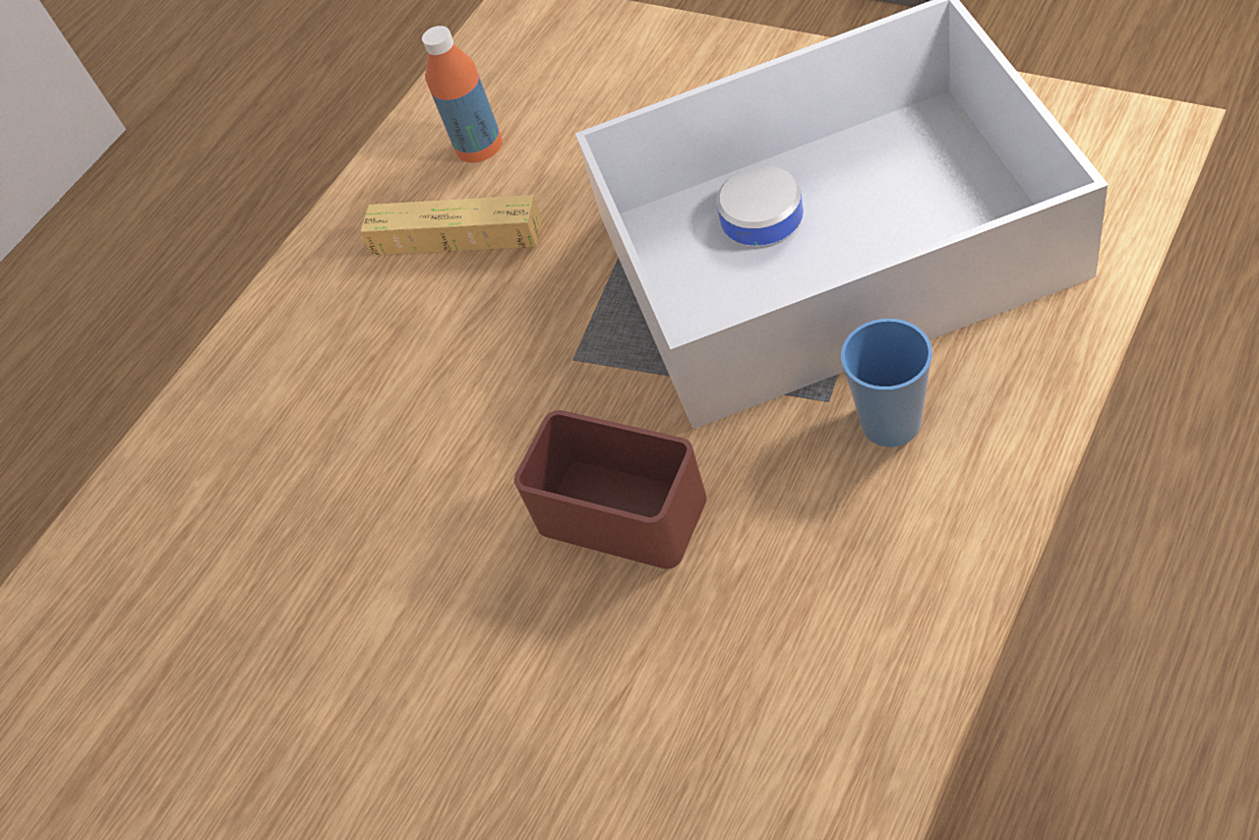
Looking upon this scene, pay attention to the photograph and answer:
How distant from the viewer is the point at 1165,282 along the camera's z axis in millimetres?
2043

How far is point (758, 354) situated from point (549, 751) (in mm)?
383

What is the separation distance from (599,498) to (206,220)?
1669mm

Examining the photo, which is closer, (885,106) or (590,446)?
(590,446)

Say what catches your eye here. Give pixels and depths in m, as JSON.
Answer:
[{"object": "can", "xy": [759, 206], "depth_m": 1.308}, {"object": "bottle", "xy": [460, 97], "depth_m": 1.411}]

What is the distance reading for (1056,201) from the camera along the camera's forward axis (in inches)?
44.44

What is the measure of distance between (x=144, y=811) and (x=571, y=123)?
2.756 feet

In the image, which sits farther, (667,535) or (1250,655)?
(1250,655)

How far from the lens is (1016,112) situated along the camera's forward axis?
124.4 centimetres

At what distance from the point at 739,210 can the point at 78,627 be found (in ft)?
2.438

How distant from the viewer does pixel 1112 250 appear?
1237mm

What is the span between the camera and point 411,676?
3.692 feet

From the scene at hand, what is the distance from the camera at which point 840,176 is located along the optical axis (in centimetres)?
135.7

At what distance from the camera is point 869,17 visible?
253.5cm

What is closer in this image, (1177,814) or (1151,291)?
(1151,291)

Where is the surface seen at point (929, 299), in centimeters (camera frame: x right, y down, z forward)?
(26.7, -10.7, 117.4)

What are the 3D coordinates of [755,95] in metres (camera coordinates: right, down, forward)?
(0.127, -0.325, 1.323)

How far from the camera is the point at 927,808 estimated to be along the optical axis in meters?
0.976
